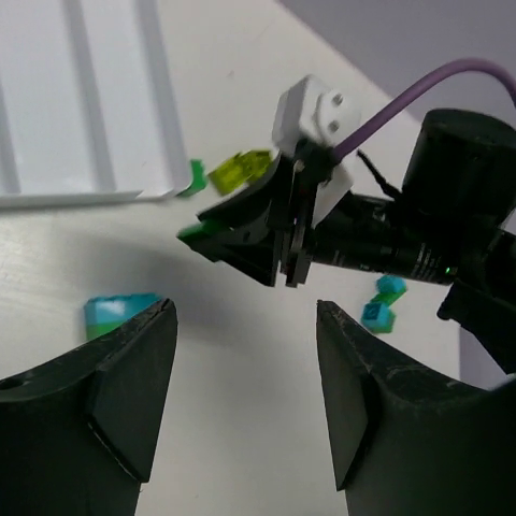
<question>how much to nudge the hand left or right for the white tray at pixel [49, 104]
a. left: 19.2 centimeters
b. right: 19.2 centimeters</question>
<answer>a</answer>
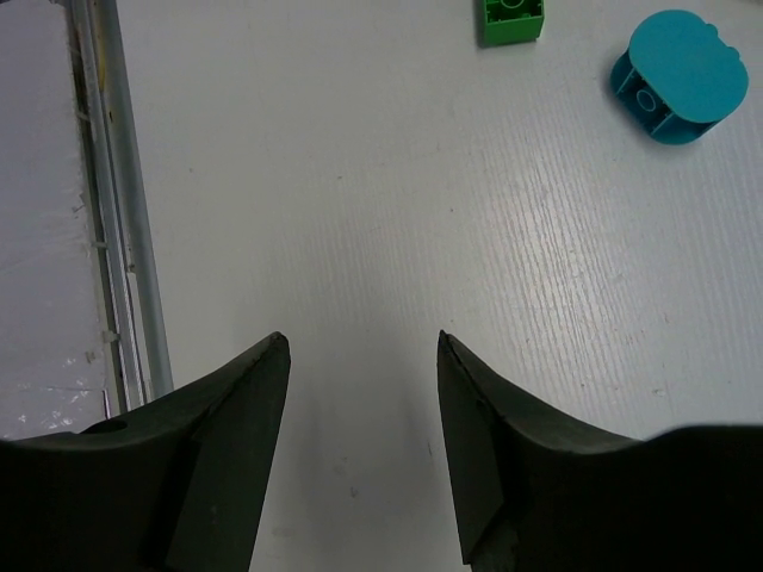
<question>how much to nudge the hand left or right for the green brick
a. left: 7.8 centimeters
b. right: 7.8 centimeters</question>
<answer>b</answer>
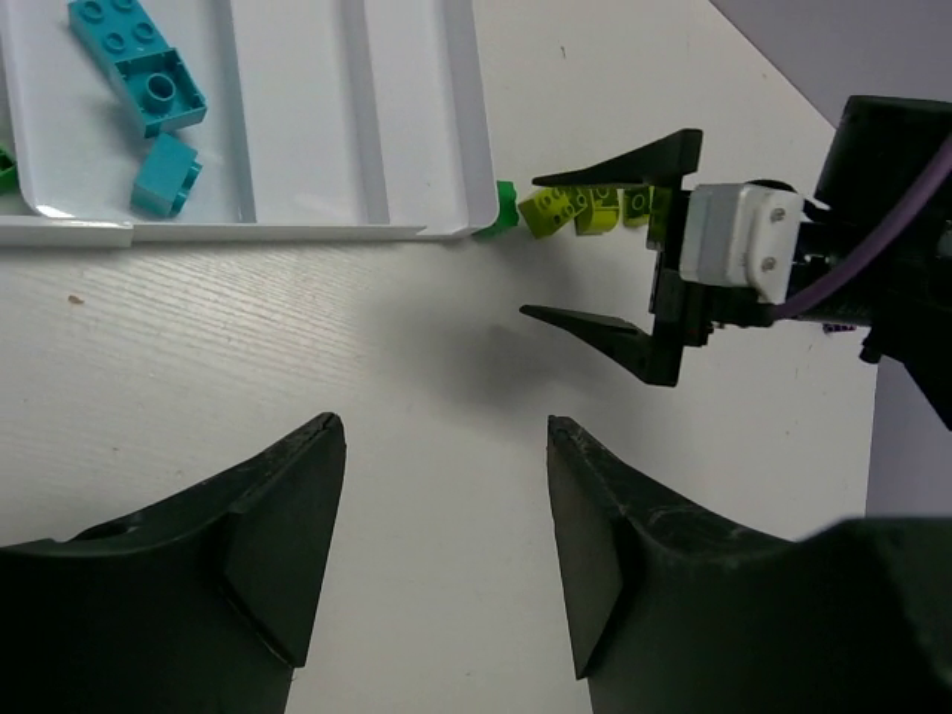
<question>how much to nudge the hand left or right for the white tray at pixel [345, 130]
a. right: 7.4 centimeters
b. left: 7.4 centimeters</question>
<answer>b</answer>
